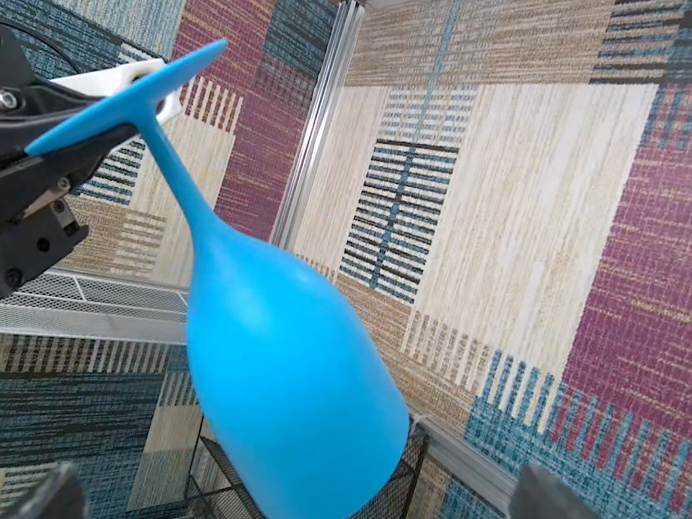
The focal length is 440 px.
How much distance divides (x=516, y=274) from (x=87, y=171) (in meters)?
0.49

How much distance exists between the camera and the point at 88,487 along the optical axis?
2.375 feet

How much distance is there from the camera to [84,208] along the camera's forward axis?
1.988 feet

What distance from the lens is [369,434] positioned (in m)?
0.18

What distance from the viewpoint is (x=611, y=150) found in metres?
0.50

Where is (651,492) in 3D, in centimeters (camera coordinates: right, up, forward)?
(28.1, -20.2, 45.7)

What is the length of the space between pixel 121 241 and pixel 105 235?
0.94 inches

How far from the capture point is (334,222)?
2.561 ft

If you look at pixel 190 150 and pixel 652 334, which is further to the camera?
pixel 190 150

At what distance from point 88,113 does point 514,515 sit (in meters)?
0.16

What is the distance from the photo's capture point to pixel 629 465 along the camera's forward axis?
1.543ft

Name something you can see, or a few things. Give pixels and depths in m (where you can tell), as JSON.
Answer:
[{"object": "blue wine glass", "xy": [290, 375]}, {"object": "stem", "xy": [168, 154], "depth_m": 0.154}]

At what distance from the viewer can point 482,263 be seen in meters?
0.59

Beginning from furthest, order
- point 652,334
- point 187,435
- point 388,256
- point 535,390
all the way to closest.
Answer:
point 187,435, point 388,256, point 535,390, point 652,334

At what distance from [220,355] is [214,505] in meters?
0.75

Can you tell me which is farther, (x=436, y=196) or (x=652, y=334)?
(x=436, y=196)

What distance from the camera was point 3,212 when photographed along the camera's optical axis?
155 millimetres

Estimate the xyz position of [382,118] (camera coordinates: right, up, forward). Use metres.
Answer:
(0.057, 0.217, 0.735)
